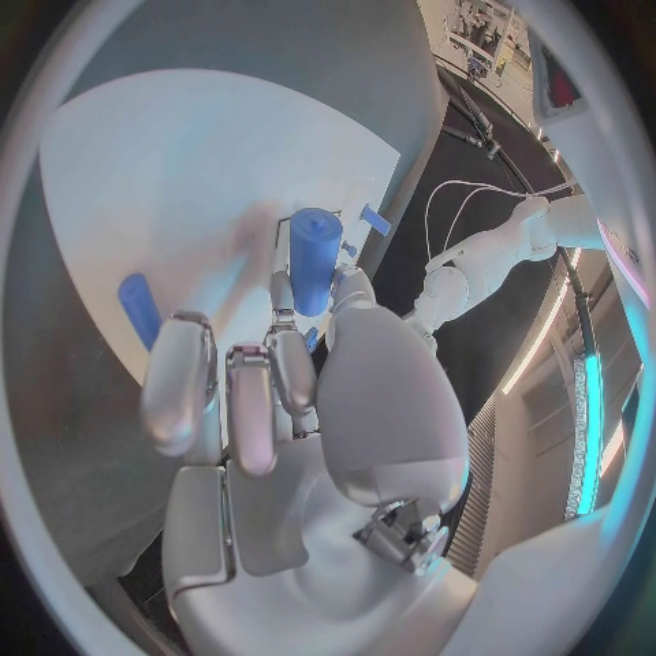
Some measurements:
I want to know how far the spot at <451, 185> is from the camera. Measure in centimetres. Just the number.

50

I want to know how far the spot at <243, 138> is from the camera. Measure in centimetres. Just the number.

7

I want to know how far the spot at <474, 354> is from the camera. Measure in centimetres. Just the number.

78

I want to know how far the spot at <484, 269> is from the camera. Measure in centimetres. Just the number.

26

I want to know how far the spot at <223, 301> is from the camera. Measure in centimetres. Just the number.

12

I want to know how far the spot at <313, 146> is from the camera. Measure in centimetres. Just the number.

11

